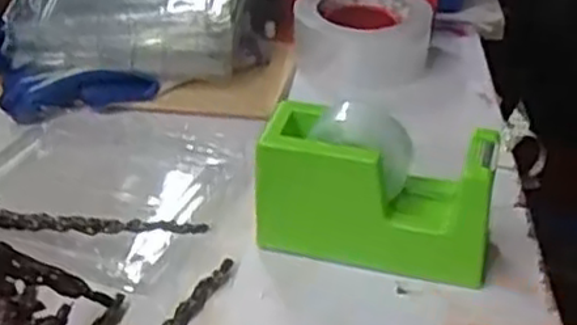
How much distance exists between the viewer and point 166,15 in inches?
25.31

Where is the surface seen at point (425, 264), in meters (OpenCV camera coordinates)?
(0.075, 0.056, 0.476)

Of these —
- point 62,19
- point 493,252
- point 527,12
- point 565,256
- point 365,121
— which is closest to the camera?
point 365,121

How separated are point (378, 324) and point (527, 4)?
893 millimetres

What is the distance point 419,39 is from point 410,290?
0.269m

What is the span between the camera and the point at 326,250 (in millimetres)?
491

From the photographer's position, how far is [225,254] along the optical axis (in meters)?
0.495

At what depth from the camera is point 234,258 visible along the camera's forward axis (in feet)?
1.622

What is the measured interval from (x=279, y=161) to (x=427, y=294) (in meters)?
0.109

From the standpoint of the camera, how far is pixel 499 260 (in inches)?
19.55

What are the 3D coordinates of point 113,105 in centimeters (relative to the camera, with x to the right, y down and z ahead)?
(-13.3, -4.3, 63.7)

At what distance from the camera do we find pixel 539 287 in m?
0.476

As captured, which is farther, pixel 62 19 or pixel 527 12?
pixel 527 12

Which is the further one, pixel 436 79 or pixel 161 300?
pixel 436 79

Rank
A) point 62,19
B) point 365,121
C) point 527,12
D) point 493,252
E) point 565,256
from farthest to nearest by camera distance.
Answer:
1. point 527,12
2. point 565,256
3. point 62,19
4. point 493,252
5. point 365,121

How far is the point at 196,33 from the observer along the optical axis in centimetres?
64.3

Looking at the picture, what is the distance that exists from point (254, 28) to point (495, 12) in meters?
0.229

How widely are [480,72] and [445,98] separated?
5.0cm

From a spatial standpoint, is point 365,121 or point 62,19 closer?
point 365,121

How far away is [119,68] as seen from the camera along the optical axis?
652 mm

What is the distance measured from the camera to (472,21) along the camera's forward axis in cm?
77.2

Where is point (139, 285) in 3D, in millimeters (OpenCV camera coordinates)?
(-85, 69, 481)

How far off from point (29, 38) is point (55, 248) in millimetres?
223
